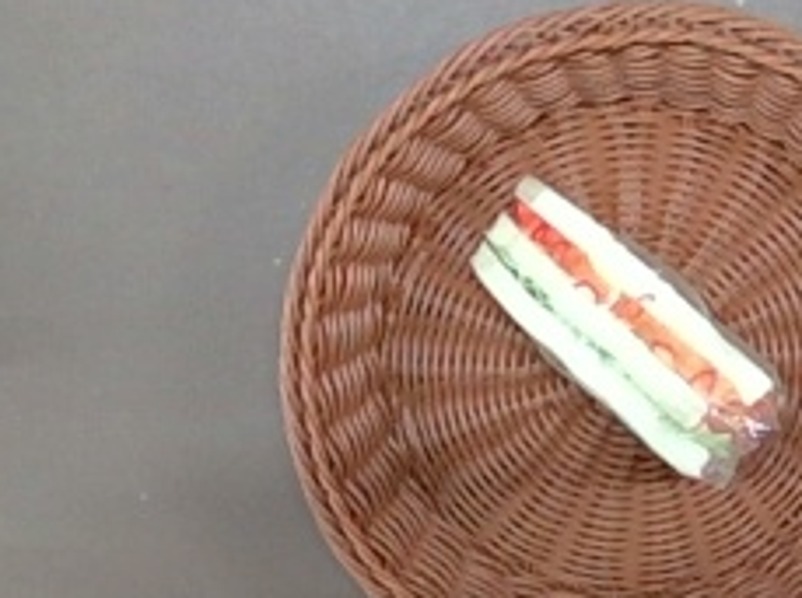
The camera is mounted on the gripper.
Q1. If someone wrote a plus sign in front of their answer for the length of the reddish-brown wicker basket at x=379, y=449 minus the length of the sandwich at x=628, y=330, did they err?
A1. no

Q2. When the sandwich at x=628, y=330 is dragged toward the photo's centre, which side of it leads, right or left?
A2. left

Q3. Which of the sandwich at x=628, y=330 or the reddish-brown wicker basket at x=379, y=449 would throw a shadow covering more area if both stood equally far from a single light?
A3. the reddish-brown wicker basket

